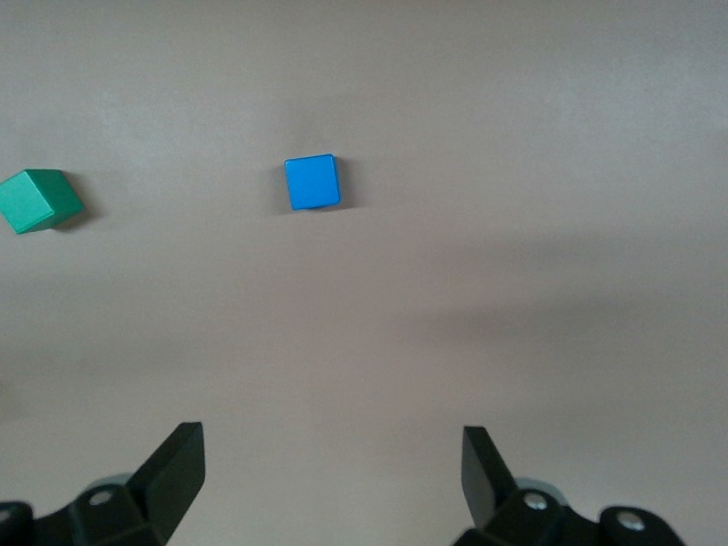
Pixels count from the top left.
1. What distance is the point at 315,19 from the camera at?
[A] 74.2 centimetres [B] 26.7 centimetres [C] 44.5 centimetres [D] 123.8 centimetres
C
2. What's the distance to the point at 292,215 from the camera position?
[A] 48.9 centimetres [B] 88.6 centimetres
A
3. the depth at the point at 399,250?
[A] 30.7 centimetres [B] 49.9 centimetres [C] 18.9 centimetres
B
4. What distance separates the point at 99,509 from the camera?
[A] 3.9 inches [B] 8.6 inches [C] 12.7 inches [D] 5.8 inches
A
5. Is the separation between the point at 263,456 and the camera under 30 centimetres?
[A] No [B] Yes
A
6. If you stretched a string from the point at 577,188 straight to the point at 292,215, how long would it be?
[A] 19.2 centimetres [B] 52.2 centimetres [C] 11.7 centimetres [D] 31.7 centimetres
D
